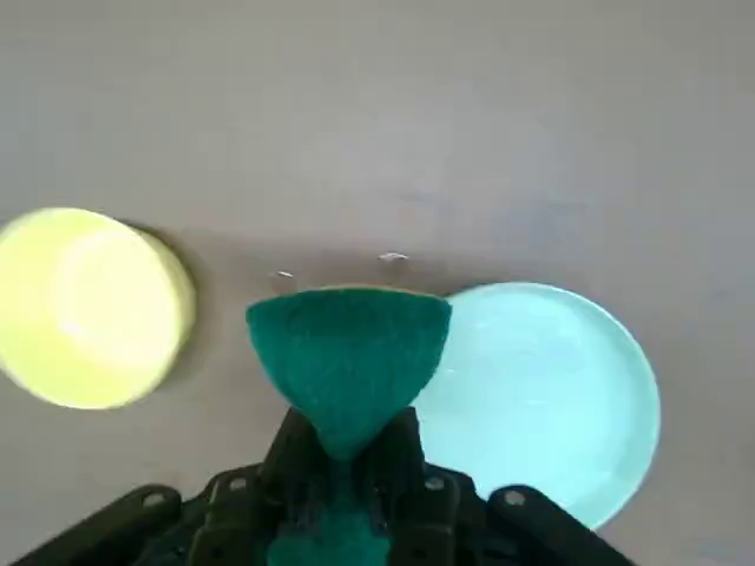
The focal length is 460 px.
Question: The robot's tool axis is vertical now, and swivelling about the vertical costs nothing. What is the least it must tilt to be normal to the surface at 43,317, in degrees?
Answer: 61

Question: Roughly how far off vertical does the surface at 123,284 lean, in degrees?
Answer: 89

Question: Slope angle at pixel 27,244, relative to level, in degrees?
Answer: 72

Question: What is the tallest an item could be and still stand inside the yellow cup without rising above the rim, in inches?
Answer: 1.5

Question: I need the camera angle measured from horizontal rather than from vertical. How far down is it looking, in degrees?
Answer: 82

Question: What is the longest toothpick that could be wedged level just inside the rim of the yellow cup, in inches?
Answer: 4.5

